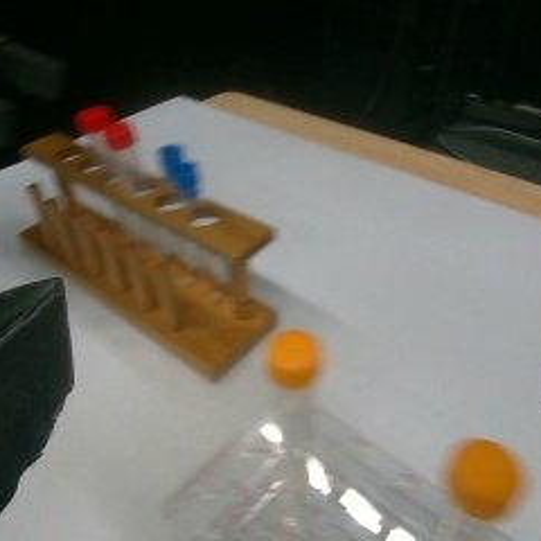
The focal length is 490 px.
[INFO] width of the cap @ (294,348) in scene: 0.018 meters.
